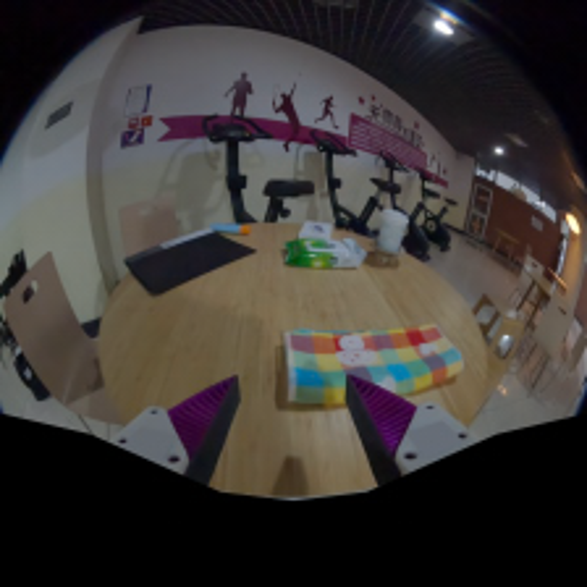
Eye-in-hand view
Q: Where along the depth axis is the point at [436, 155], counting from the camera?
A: 395.0 cm
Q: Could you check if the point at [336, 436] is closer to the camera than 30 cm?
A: yep
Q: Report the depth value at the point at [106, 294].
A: 122.7 cm
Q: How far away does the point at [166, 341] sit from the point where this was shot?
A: 31.5 cm
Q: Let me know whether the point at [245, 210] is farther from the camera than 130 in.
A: nope
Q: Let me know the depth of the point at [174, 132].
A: 134.6 cm
